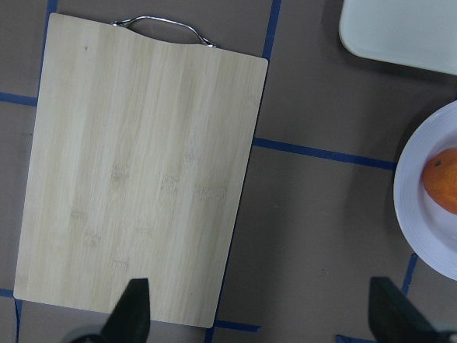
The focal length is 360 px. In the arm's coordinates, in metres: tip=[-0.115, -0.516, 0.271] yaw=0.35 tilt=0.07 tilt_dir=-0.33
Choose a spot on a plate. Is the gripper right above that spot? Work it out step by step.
Plate: at (441, 236)
Going straight down, the gripper lands at: (226, 173)
Gap right in the image: about 0.262 m
Gap up in the image: about -0.082 m
Image right, in the arm's axes = (cos(yaw), sin(yaw)) = (cos(0.35), sin(0.35)) = (0.939, 0.343)
Image up, in the arm's axes = (-sin(yaw), cos(yaw)) = (-0.343, 0.939)
Move = gap right * image right + gap up * image up = 0.262 * (0.939, 0.343) + (-0.082) * (-0.343, 0.939) = (0.274, 0.013) m
Goal = tip + move = (-0.115, -0.516) + (0.274, 0.013) = (0.159, -0.503) m
Distance to move = sqrt(0.274^2 + 0.013^2) = 0.274 m
Lined up (within 0.02 m)? 0.274 >= 0.02, so no
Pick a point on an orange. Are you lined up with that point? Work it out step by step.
Orange: at (448, 176)
Going straight down, the gripper lands at: (226, 173)
Gap right in the image: about 0.242 m
Gap up in the image: about 0.000 m
Image right, in the arm's axes = (cos(yaw), sin(yaw)) = (cos(0.35), sin(0.35)) = (0.939, 0.343)
Image up, in the arm's axes = (-sin(yaw), cos(yaw)) = (-0.343, 0.939)
Move = gap right * image right + gap up * image up = 0.242 * (0.939, 0.343) + 0.000 * (-0.343, 0.939) = (0.227, 0.083) m
Goal = tip + move = (-0.115, -0.516) + (0.227, 0.083) = (0.112, -0.433) m
Distance to move = sqrt(0.227^2 + 0.083^2) = 0.242 m
Lined up (within 0.02 m)? 0.242 >= 0.02, so no
